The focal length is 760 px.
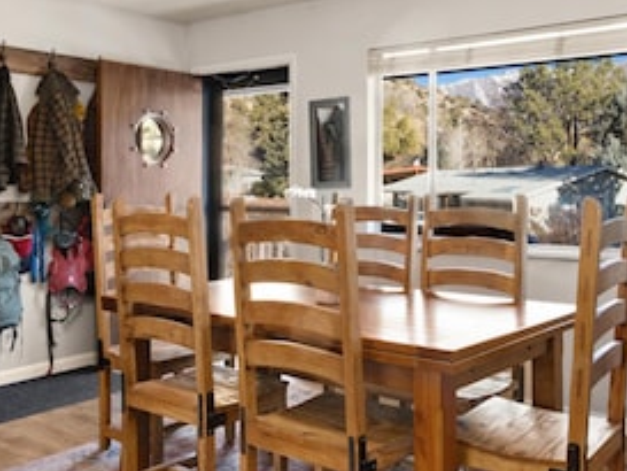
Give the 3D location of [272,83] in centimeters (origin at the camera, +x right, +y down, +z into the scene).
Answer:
(-29, -104, 523)

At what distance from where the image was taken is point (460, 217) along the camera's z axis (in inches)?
123

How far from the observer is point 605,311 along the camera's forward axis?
2029 mm

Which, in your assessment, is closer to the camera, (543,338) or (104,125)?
(543,338)

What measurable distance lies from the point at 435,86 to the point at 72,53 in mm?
2273

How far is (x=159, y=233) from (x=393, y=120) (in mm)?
2285

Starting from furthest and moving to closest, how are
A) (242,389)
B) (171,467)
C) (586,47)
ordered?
(586,47)
(171,467)
(242,389)

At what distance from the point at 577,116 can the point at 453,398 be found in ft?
7.54

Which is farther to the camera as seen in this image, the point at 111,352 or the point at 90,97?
the point at 90,97

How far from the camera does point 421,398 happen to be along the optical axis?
2.06 meters

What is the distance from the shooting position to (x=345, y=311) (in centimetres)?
204

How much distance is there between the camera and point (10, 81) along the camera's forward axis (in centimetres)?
439

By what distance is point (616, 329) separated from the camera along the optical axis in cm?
228

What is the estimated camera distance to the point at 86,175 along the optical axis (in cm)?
459

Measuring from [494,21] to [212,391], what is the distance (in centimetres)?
253

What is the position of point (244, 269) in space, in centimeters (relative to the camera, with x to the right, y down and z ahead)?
(-20, 10, 224)

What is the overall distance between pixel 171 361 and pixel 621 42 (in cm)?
256

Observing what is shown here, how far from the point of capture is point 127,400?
2.73 metres

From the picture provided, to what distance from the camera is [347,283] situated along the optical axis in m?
2.02

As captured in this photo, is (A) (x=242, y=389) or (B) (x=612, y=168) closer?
(A) (x=242, y=389)

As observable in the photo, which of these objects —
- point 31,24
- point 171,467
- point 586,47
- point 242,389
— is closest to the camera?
point 242,389

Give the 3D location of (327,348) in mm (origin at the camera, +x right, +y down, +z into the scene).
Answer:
(40, 334, 2268)

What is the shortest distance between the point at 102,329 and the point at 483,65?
7.88 ft
